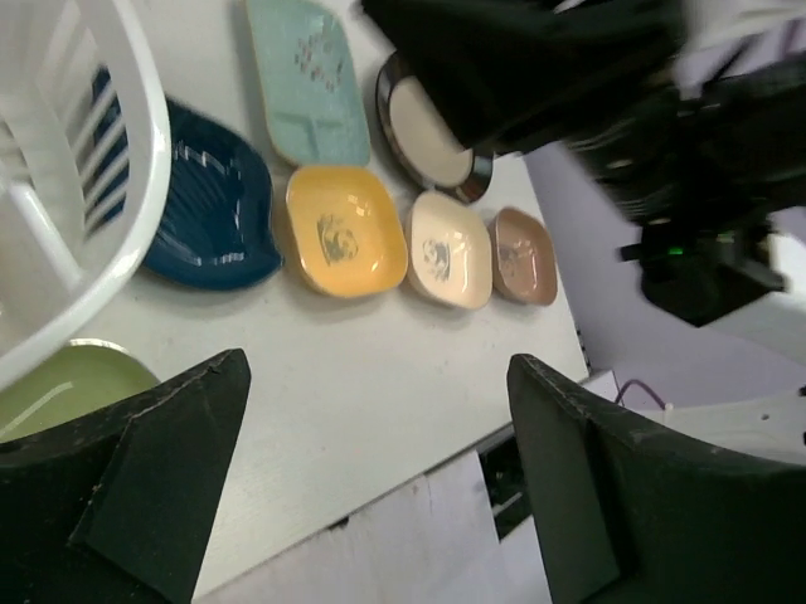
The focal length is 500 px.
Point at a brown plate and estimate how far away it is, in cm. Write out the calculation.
Pixel: (524, 254)
Endpoints: (519, 210), (527, 303)
Span in pixels = √((527 − 519)² + (303 − 210)²) = 93 px
True span ≈ 14.3 cm
Depth = focal length × true span / span in pixels = 500 × 14.3 / 93 = 76.9 cm
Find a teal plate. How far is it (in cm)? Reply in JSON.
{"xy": [306, 76], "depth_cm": 56.2}
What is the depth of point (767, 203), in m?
0.252
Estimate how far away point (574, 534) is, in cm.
9.4
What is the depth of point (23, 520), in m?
0.062
